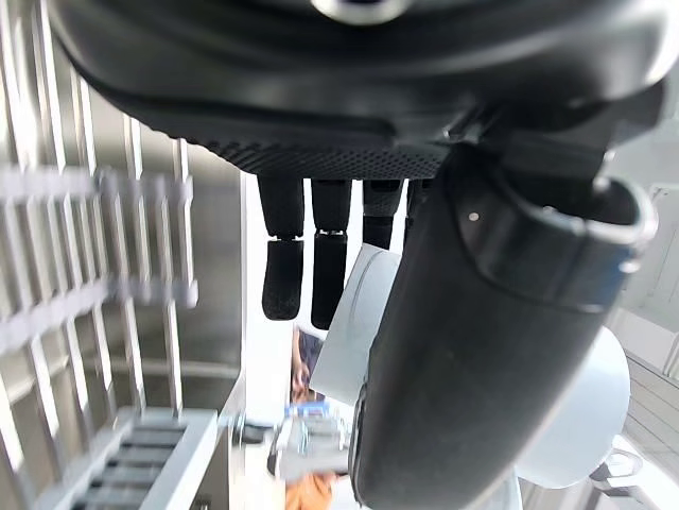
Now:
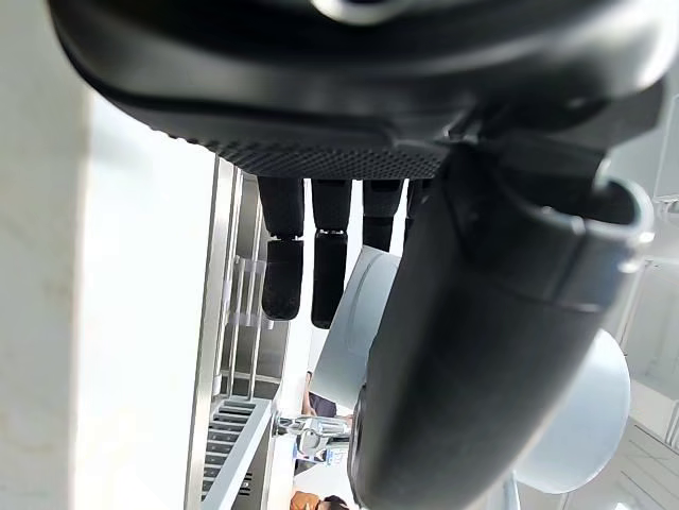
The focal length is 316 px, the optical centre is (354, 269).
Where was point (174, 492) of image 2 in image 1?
out of view
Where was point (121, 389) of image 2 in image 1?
out of view
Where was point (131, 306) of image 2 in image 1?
out of view
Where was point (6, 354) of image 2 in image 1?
out of view
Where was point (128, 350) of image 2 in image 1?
out of view
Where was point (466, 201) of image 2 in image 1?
on the gripper
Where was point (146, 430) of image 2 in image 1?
out of view
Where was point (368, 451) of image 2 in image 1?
on the gripper
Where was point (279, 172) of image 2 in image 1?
on the gripper
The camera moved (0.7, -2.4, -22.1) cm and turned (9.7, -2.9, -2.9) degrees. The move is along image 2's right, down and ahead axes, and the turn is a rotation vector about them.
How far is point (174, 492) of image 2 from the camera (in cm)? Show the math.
Same point in image 1: out of view, so can't triangulate
Depth ≈ 21.2 cm
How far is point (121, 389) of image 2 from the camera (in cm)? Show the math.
Same point in image 1: out of view, so can't triangulate
Depth ≈ 14.3 cm
